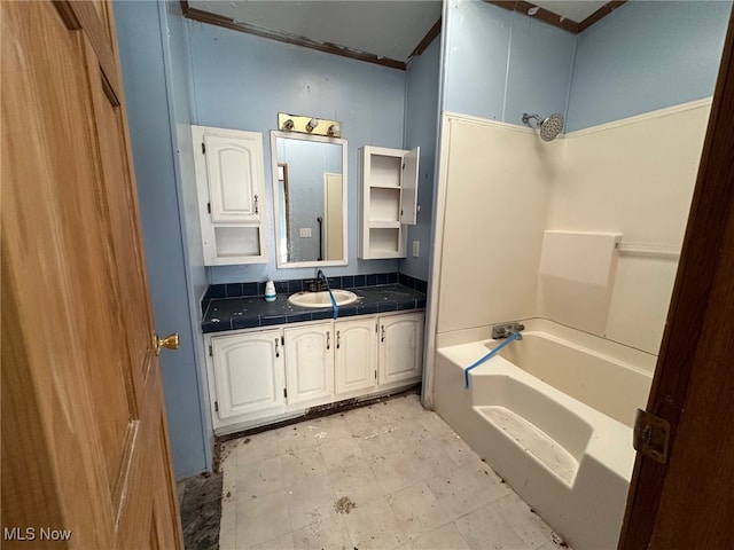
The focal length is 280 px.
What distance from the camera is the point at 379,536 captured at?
1211 mm

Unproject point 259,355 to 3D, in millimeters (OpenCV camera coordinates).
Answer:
(-663, 500, 1717)

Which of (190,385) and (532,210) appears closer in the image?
(190,385)

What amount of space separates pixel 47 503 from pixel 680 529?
791 mm

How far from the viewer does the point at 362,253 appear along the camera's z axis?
2250 millimetres

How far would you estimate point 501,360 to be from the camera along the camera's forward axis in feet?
5.90

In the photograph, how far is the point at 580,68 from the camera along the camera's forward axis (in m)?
1.87

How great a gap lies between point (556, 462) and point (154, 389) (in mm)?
1759

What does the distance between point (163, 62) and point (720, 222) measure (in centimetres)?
168

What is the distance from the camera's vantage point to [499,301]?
203 centimetres

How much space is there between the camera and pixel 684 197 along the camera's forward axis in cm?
146

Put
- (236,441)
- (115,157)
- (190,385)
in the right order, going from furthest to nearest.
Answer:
(236,441) → (190,385) → (115,157)

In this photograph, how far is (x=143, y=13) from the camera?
1061 mm

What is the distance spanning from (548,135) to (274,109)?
1833mm

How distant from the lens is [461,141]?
5.65 feet

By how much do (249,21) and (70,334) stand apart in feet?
7.45

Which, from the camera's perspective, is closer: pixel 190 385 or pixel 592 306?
pixel 190 385

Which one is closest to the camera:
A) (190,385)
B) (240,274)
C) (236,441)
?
(190,385)

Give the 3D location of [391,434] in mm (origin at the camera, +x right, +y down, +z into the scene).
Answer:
(159, 1033, 1791)

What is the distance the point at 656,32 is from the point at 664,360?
2.11 meters

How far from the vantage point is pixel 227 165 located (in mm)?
1773

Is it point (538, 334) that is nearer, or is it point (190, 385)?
point (190, 385)

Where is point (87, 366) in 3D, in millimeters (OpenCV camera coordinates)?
(-347, 113, 344)
